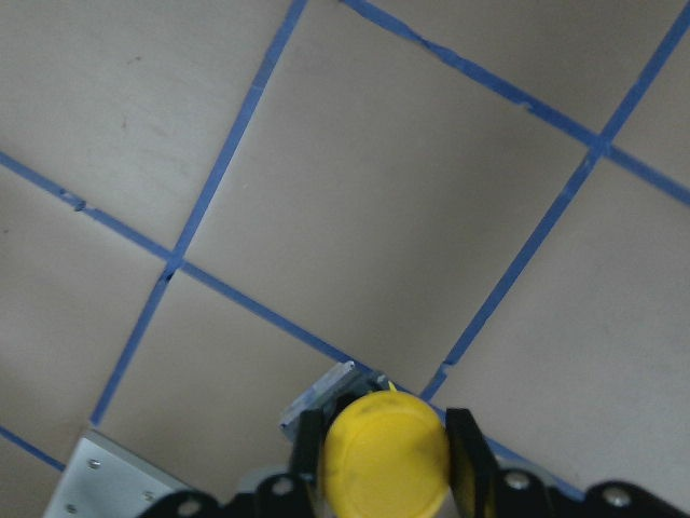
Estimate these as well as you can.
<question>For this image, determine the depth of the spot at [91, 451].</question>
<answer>18.3 in</answer>
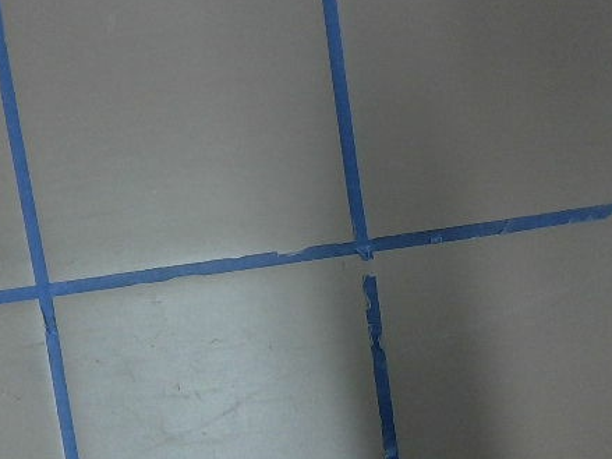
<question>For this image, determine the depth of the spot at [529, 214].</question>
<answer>18.9 in</answer>
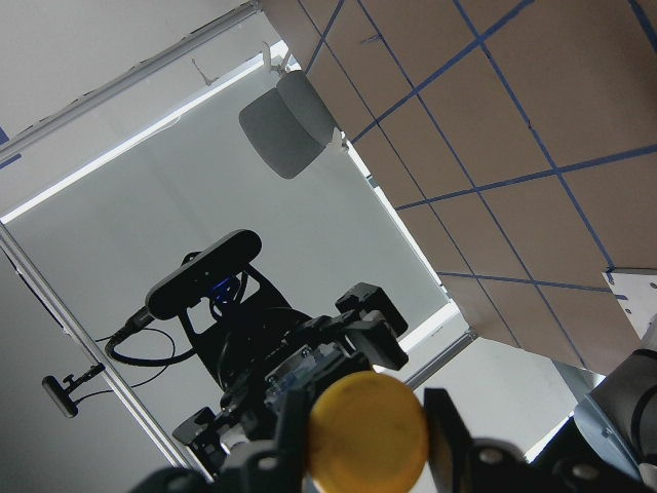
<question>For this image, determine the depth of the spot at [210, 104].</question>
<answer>99.5 in</answer>
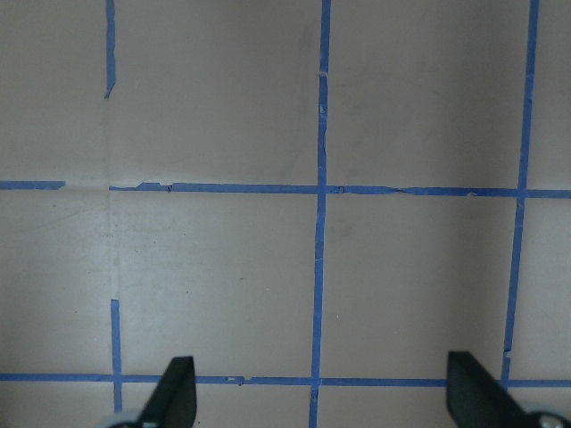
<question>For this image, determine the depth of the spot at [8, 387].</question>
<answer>20.5 in</answer>
